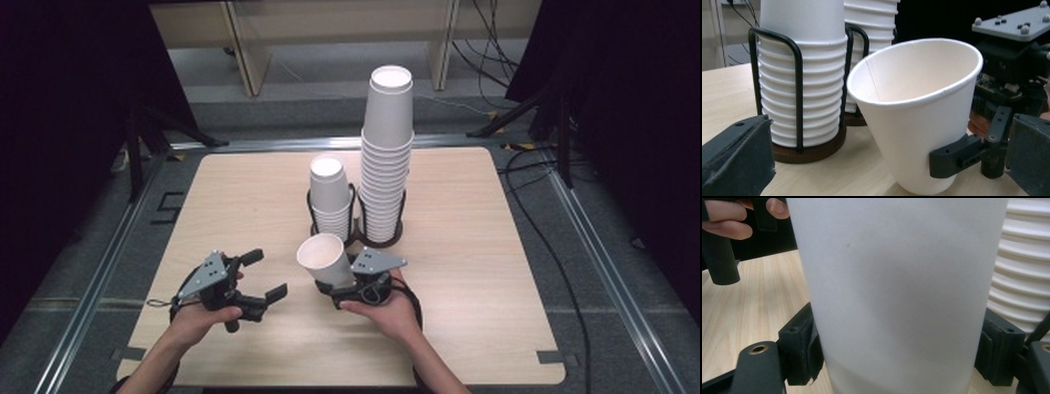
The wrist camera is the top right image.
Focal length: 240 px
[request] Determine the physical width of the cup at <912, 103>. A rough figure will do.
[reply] 0.08 metres wide.
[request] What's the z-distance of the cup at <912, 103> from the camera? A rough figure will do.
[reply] I'd estimate 0.14 metres.
